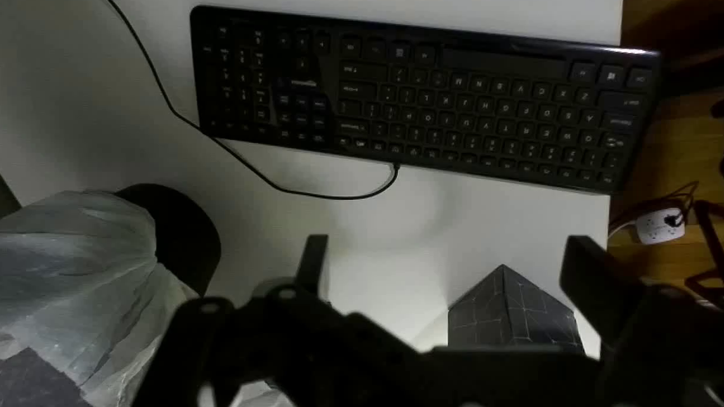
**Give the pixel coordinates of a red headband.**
Not visible

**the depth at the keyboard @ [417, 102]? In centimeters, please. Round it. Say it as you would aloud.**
Forty-three centimetres

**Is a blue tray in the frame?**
No

